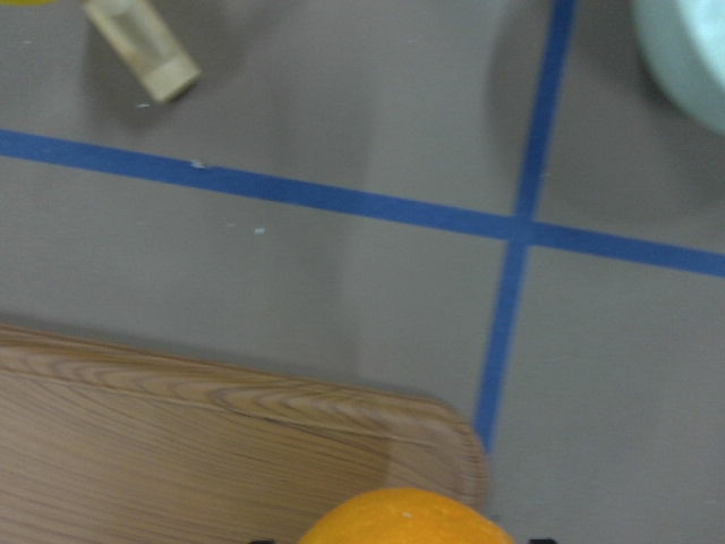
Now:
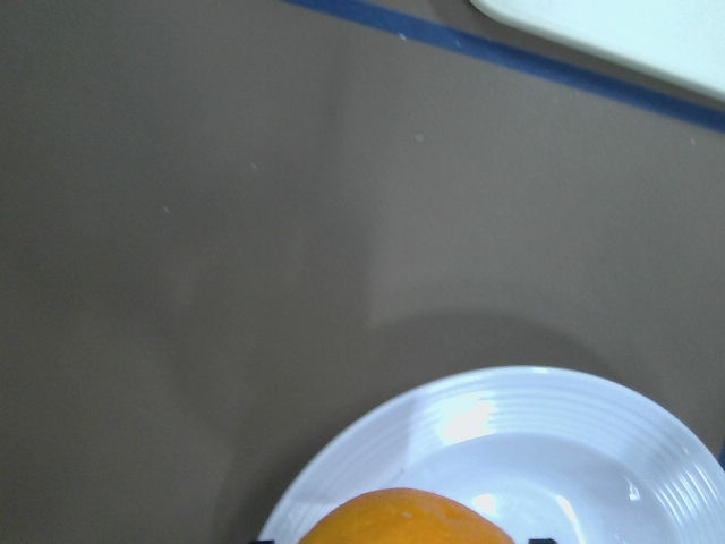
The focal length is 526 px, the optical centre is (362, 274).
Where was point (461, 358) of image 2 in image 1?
out of view
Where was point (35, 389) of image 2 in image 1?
out of view
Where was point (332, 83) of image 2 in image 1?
out of view
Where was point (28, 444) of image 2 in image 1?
out of view
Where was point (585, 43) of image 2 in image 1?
out of view
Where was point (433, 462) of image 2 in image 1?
out of view
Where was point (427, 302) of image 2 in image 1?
out of view
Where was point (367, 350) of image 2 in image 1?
out of view
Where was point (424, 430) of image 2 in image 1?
out of view
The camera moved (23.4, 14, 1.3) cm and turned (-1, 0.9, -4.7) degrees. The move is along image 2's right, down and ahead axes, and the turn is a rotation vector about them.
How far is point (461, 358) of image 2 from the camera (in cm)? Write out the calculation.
In image 1: out of view, so can't triangulate
Estimated depth ≈ 24.5 cm
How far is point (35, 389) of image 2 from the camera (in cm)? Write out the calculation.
In image 1: out of view, so can't triangulate
Estimated depth ≈ 22.6 cm
